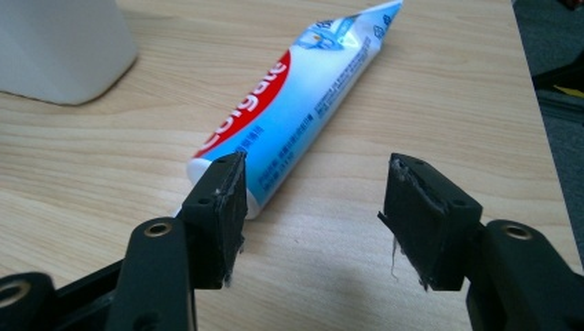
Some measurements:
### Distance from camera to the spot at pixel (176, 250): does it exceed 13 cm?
no

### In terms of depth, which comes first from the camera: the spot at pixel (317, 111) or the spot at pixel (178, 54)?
the spot at pixel (317, 111)

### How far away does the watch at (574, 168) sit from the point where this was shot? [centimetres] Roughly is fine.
I can't spot any watch.

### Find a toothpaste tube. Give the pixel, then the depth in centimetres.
(296, 104), 15 cm

